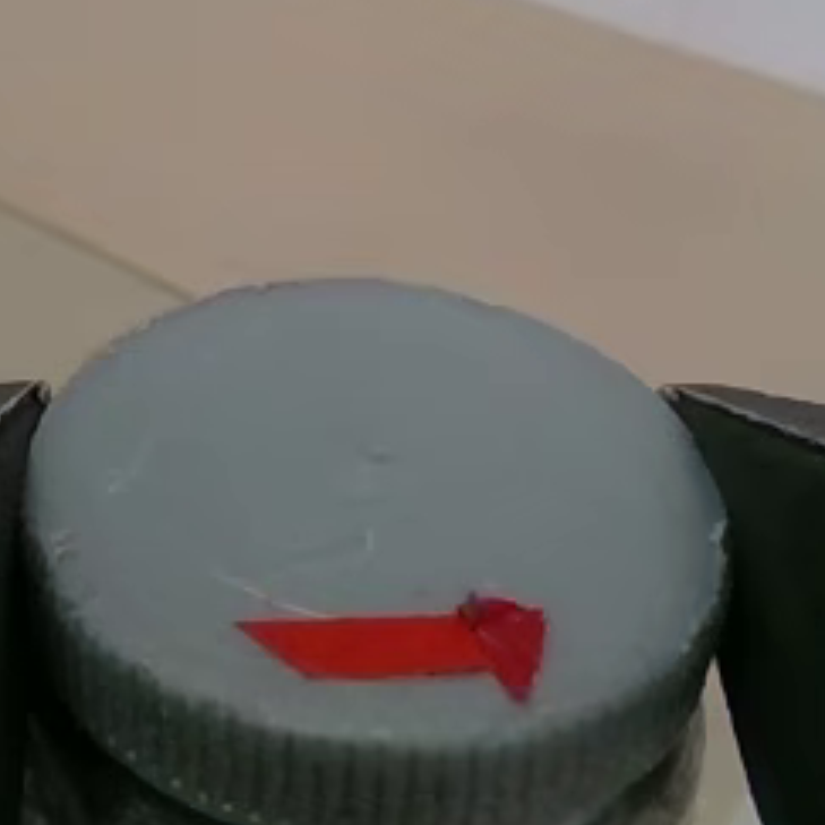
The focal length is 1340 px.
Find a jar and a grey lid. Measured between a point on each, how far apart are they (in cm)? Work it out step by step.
Jar: at (381, 551), depth ≈ 8.0 cm
Grey lid: at (334, 449), depth ≈ 8.8 cm
Gap in the image plane ≈ 0.6 cm
Depth gap = 8.8 − 8.0 = 0.8 cm
Distance = √(gap in the image plane² + depth gap²) = √(0.6² + 0.8²) = 1.0 cm
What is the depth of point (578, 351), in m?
0.099
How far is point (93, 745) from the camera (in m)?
0.078
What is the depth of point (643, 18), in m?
0.737
